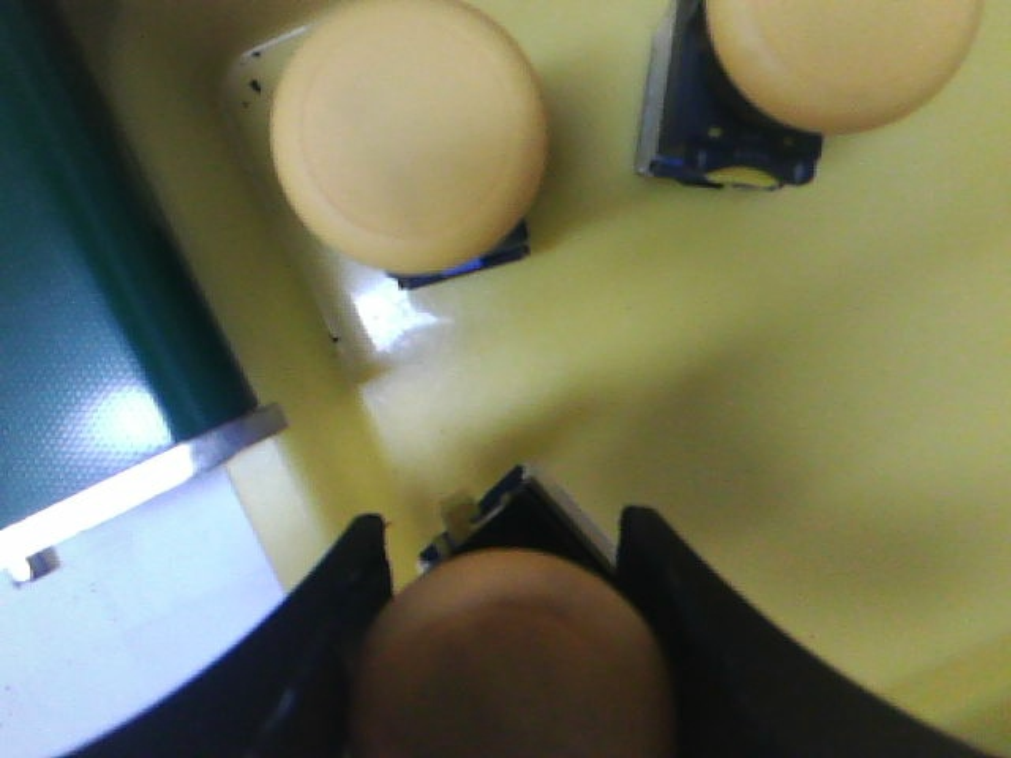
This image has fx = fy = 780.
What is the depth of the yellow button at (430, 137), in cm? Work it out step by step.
Real size ≈ 3.8 cm
Endpoints: (272, 137), (545, 137)
Size in pixels = 545 - 272 = 273 px
Distance = focal length * real size / size in pixels = 780 * 3.8 / 273 = 10.9 cm
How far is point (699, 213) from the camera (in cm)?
18.3
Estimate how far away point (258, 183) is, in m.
0.18
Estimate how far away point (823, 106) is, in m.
0.11
